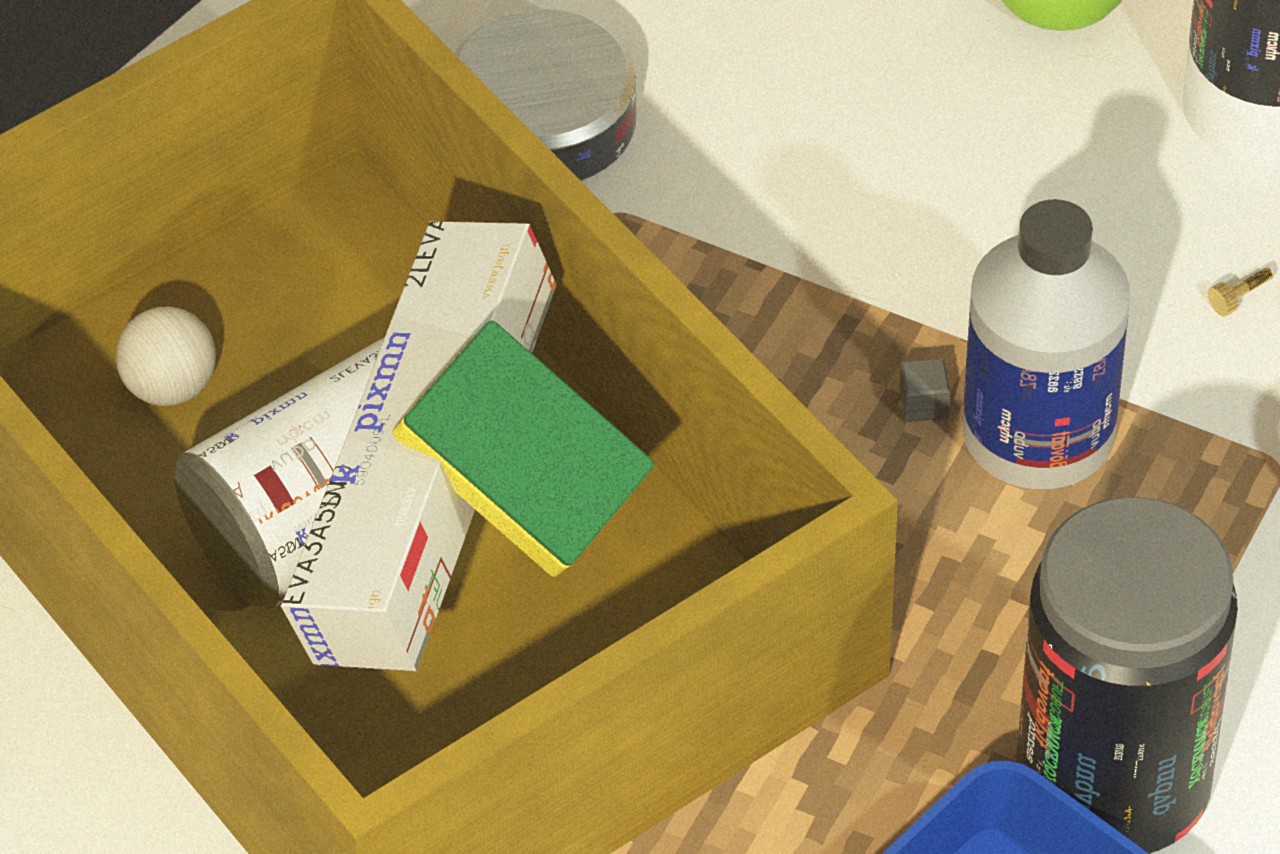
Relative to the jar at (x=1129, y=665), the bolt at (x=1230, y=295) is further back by 0.27 m.
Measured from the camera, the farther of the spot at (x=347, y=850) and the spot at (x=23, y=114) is the spot at (x=23, y=114).
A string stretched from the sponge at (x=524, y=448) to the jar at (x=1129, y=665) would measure 0.26 m.
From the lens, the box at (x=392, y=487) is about 1.85 m away.
